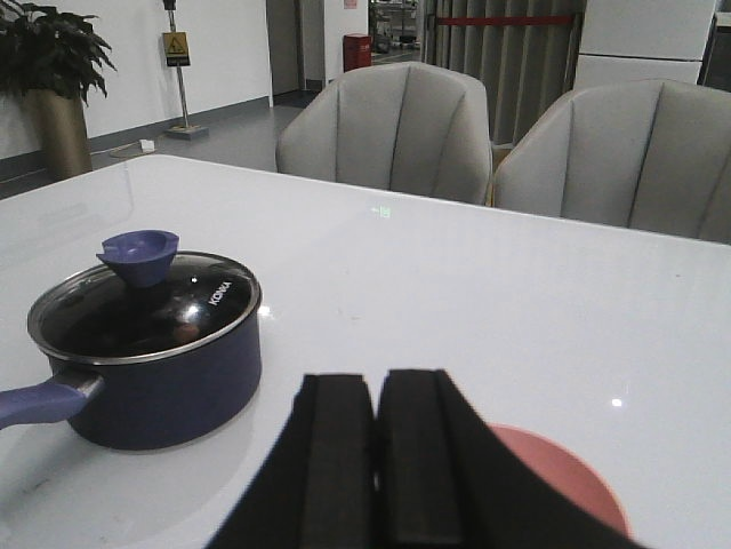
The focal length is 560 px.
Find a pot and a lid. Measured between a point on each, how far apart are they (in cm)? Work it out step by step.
Pot: pixel (149, 334), depth ≈ 39.9 cm
Lid: pixel (95, 319), depth ≈ 41.4 cm
Difference across the image ≈ 4.6 cm
Depth difference = 41.4 - 39.9 = 1.5 cm
Straight-line distance = sqrt(difference across the image^2 + depth difference^2) = sqrt(4.6^2 + 1.5^2) = 4.8 cm
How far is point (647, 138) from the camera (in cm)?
105.9
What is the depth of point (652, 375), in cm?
51.2
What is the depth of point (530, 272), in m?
0.696
